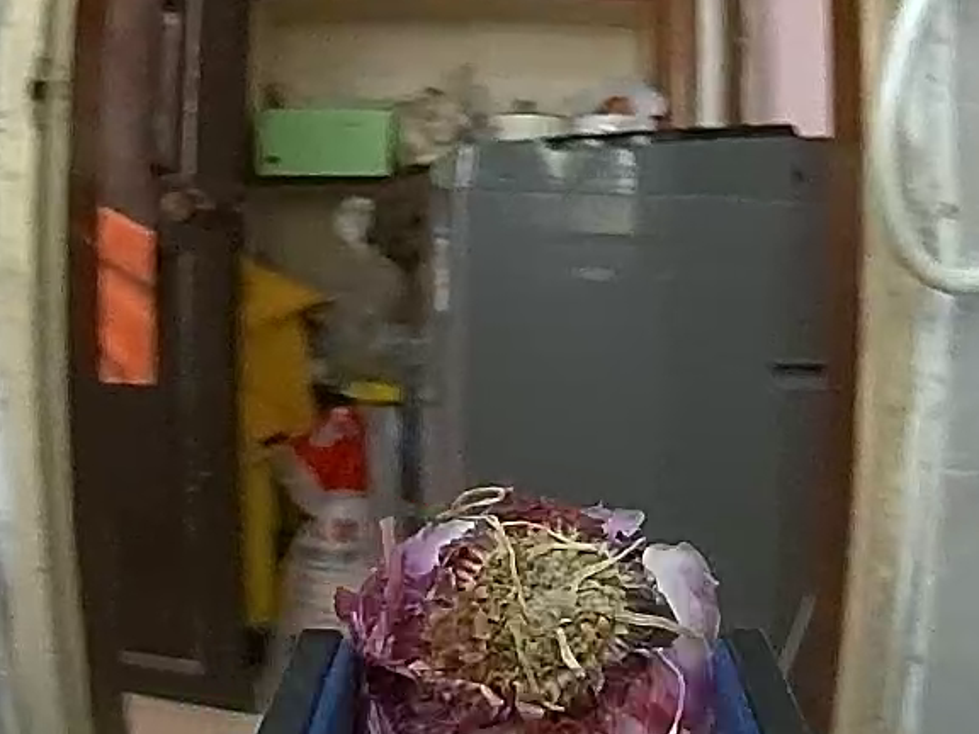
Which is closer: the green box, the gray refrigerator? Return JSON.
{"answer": "gray refrigerator"}

